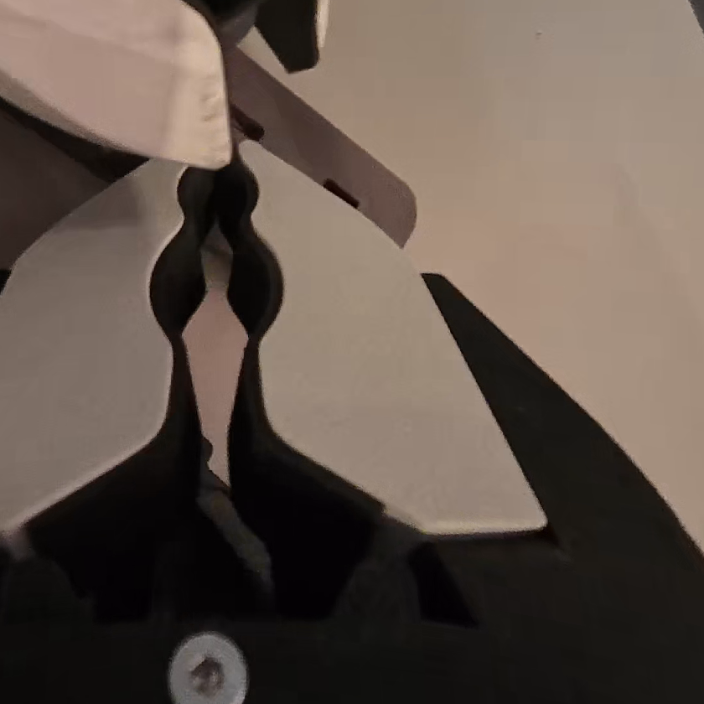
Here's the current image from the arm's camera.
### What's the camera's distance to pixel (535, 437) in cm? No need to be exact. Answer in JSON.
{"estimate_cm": 8}

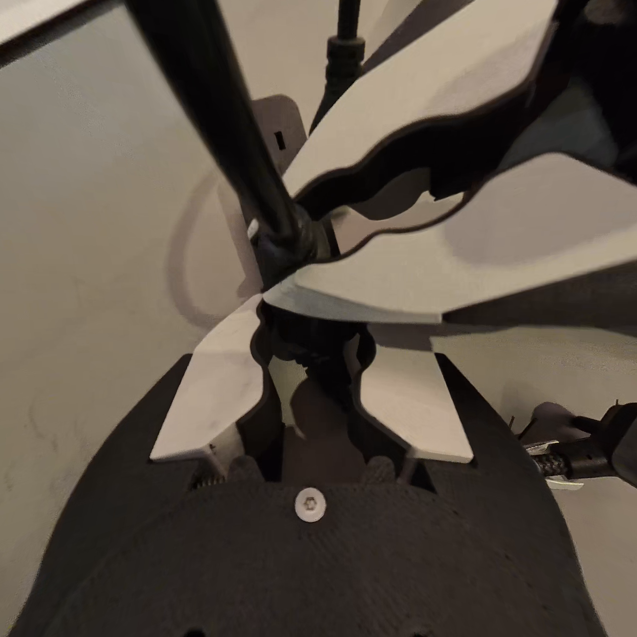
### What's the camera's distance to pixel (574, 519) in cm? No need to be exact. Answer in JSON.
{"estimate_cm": 14}

